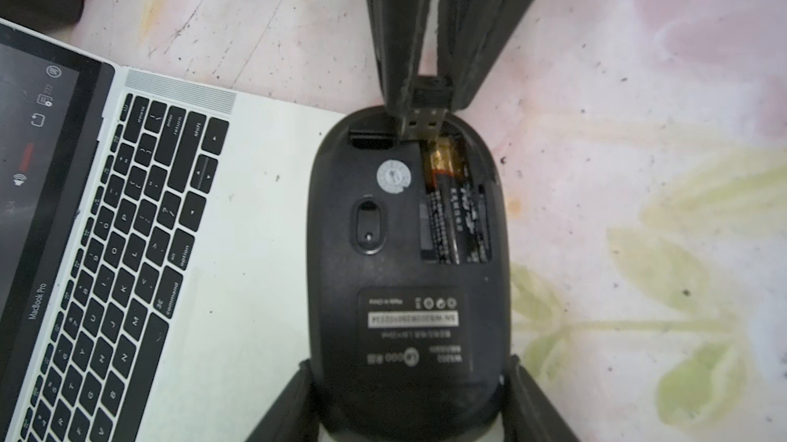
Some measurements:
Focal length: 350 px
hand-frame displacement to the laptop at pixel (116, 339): Left 0.159 m / down 0.064 m / forward 0.071 m.
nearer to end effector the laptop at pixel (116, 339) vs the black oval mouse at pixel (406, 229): The black oval mouse.
